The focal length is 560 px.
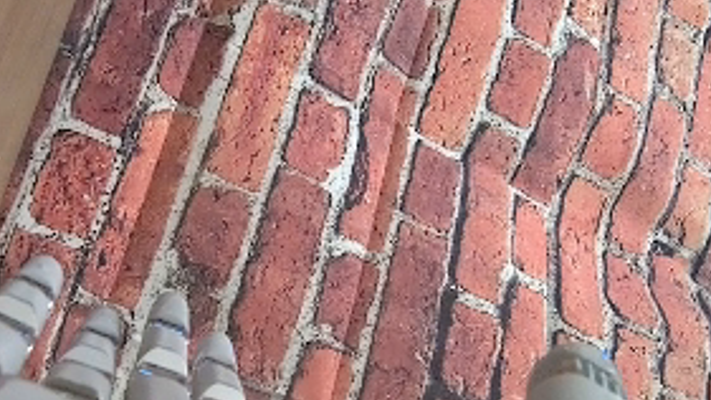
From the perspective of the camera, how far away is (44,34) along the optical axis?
0.427 m

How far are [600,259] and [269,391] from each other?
41.7 cm

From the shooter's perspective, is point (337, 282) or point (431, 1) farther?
point (431, 1)

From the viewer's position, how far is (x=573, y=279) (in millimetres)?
670

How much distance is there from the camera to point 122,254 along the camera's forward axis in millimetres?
466

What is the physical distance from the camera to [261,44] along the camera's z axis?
1.848 ft

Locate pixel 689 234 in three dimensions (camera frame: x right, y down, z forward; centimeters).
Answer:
(38.3, 4.6, 77.5)

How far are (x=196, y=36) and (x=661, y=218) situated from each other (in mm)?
573

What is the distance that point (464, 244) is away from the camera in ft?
2.010

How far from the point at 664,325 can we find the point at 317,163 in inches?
16.88

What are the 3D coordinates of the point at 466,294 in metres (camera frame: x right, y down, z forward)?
(0.105, 0.091, 0.592)

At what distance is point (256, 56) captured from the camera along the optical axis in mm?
557

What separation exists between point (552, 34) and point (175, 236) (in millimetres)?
485

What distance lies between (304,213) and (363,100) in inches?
5.33

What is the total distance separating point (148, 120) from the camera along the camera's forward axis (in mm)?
503

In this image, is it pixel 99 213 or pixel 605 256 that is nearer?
pixel 99 213

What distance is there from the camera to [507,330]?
0.599 m

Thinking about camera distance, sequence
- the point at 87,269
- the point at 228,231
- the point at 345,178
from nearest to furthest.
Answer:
the point at 87,269 < the point at 228,231 < the point at 345,178

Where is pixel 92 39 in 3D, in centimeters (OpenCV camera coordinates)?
(-24.1, -13.6, 50.0)

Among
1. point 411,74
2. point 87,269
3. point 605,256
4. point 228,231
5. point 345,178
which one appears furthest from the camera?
point 605,256

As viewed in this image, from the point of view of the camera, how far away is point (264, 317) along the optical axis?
500mm

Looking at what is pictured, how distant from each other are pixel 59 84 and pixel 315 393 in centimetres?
34.3

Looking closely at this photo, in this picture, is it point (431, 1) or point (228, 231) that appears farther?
point (431, 1)
